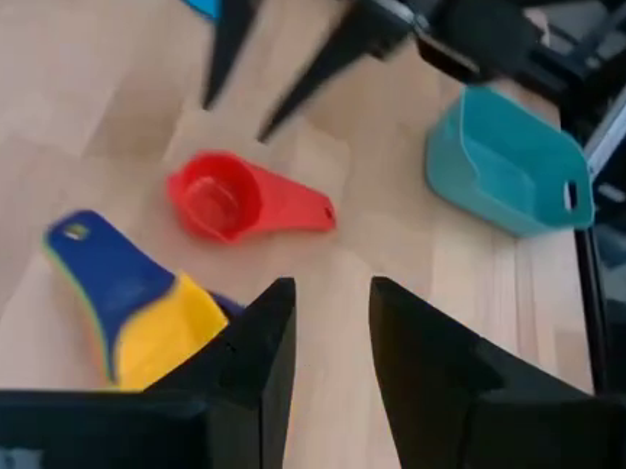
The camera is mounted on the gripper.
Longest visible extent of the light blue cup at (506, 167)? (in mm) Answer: around 166 mm
